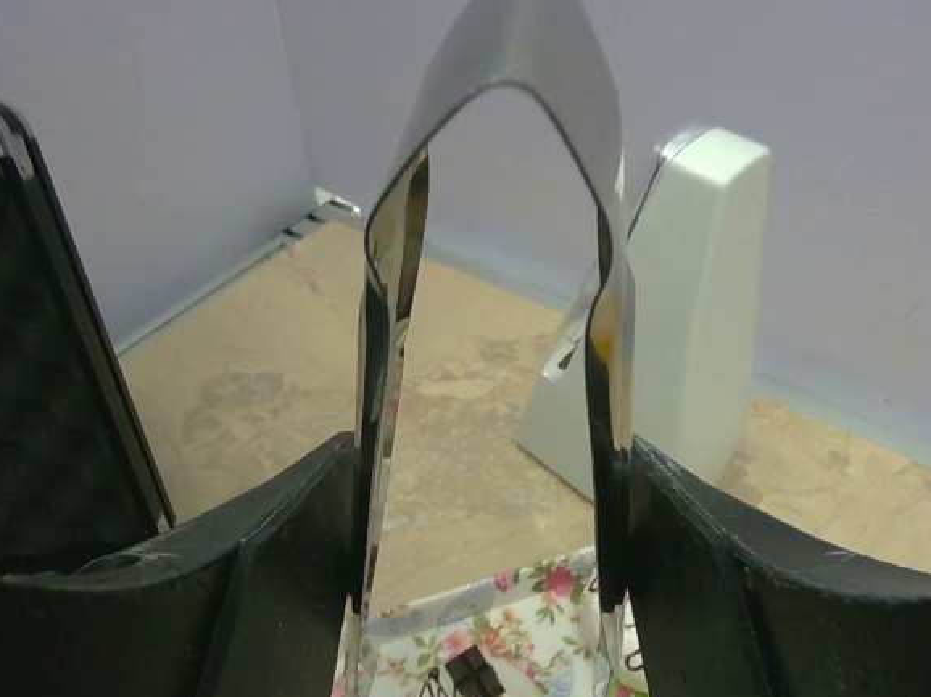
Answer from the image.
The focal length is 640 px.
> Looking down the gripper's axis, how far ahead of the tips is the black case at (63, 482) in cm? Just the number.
6.0
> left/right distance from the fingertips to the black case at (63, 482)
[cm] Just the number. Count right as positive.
-19.3
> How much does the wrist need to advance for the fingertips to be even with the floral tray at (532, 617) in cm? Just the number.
2.5
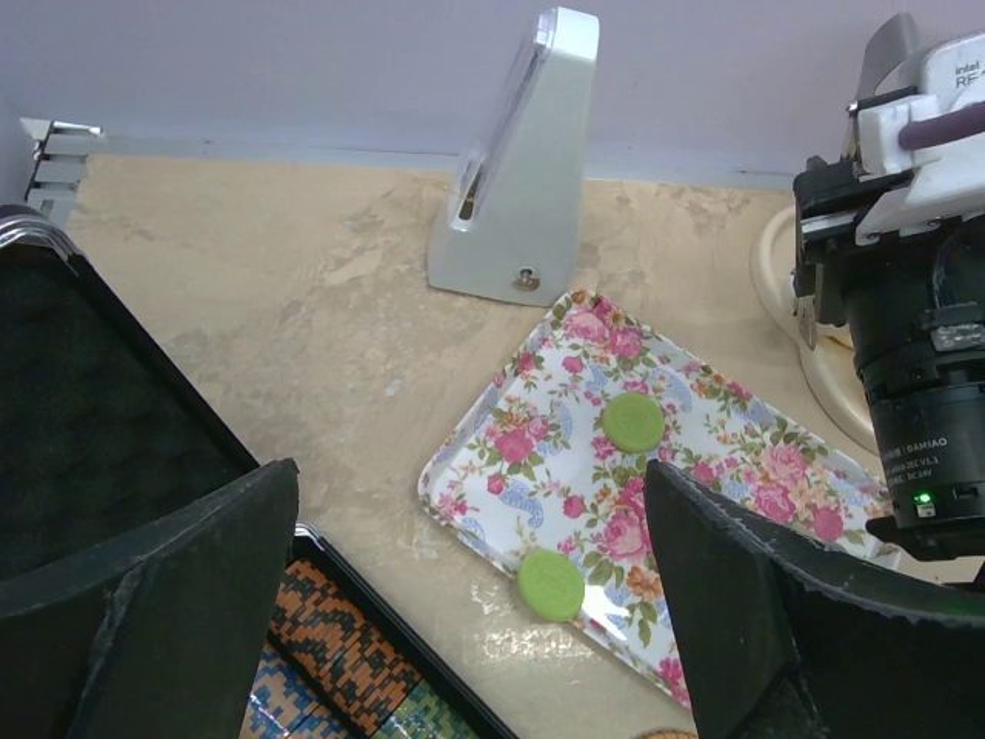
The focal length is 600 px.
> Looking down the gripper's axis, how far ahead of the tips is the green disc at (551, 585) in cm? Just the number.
6.6
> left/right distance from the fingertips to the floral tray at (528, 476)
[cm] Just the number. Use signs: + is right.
+2.7
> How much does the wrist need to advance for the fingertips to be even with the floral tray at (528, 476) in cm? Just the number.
13.9
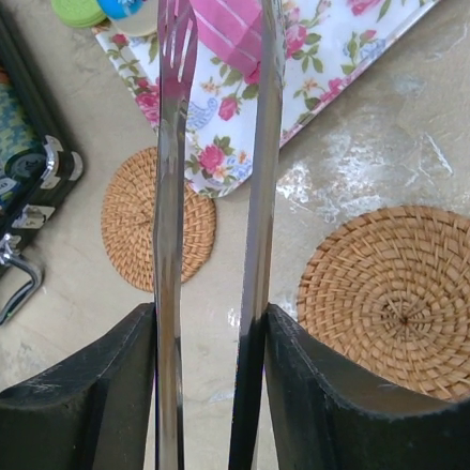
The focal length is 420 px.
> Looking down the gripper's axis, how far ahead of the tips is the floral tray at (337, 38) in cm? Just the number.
14.4
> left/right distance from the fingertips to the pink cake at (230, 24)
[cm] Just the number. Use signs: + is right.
+1.0
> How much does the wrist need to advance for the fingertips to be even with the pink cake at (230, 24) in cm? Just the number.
15.1
